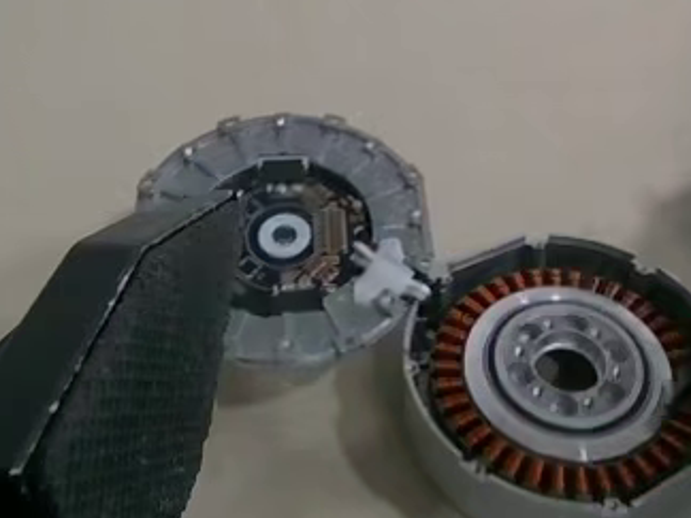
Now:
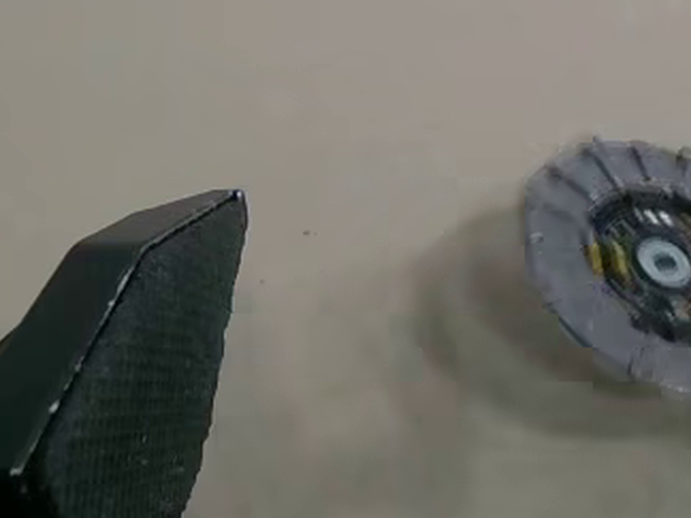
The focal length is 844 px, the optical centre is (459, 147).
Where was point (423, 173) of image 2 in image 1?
hidden
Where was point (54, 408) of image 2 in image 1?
on the gripper
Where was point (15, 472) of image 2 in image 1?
on the gripper
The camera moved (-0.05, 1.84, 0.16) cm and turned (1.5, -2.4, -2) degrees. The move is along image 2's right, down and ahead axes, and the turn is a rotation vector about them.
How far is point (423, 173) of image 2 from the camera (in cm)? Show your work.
In image 1: hidden, so can't triangulate
Depth ≈ 28.6 cm
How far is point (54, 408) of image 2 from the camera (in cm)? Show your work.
In image 1: it moves with the camera, so can't triangulate
Depth ≈ 6.0 cm
